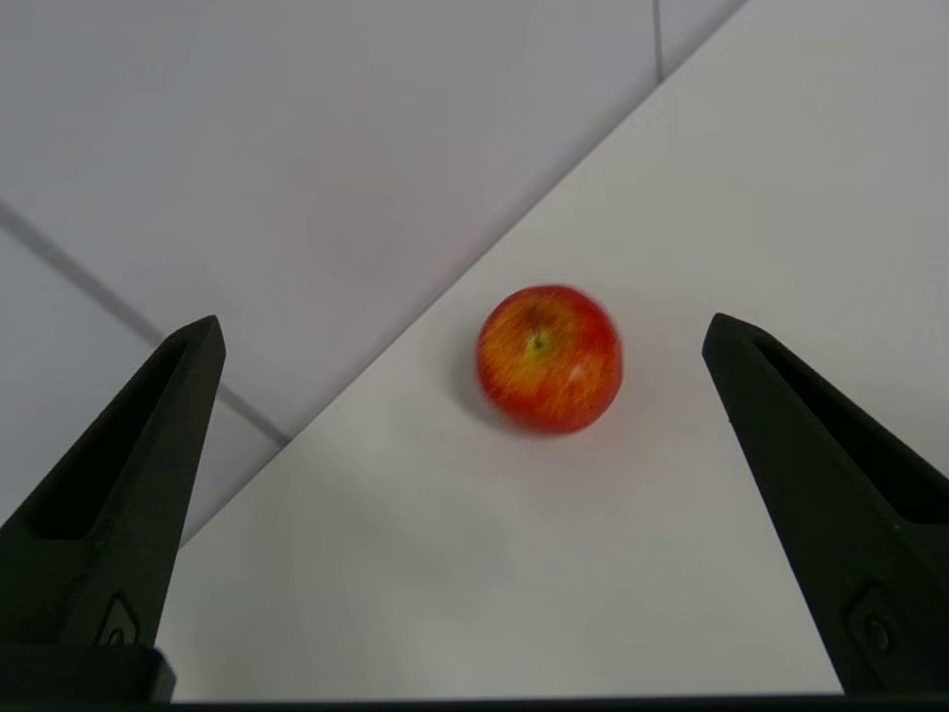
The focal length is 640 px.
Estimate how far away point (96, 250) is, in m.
0.30
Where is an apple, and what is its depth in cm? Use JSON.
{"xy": [549, 344], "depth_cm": 33.3}
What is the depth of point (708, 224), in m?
0.42
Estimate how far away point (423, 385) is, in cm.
43.5
